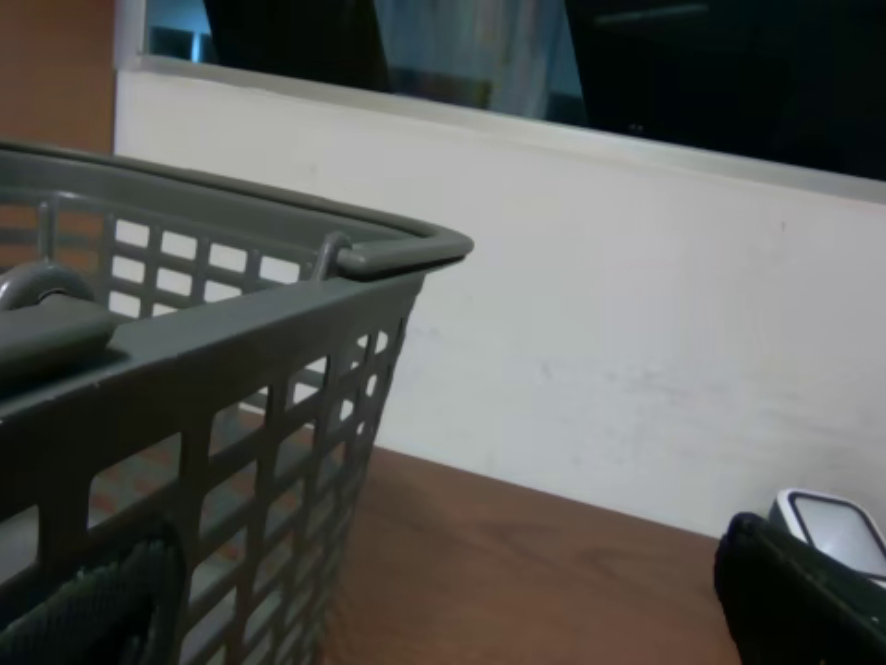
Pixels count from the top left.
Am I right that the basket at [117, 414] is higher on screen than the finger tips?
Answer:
Yes.
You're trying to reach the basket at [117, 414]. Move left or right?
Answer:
The answer is left.
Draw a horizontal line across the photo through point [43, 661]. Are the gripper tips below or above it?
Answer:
In the photo, the gripper tips are above point [43, 661].
